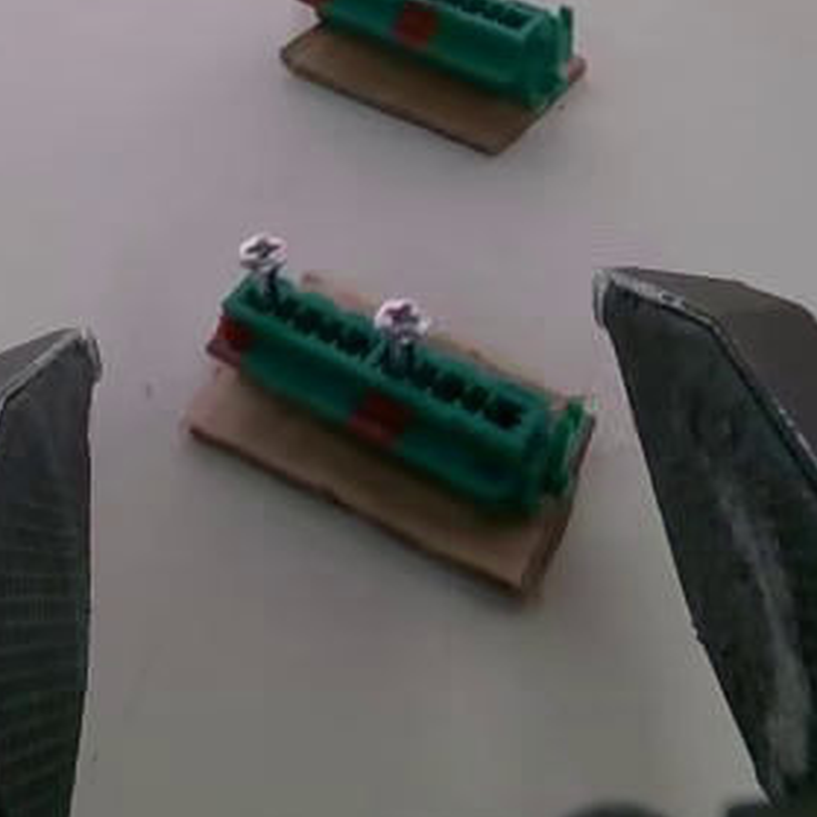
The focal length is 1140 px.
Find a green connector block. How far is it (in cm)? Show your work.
Pixel: (449, 417)
Opposite edges: (220, 327), (568, 473)
Apparent span = sqrt((568 - 220)^2 + (473 - 327)^2) = 377 px
Physical span: about 4.7 cm
Depth = focal length * physical span / apparent span = 1140 * 4.7 / 377 = 14.2 cm
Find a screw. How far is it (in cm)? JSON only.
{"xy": [402, 326], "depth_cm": 14.1}
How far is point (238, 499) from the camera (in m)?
0.146
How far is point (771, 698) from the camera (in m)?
0.072
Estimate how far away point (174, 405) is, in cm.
15.6
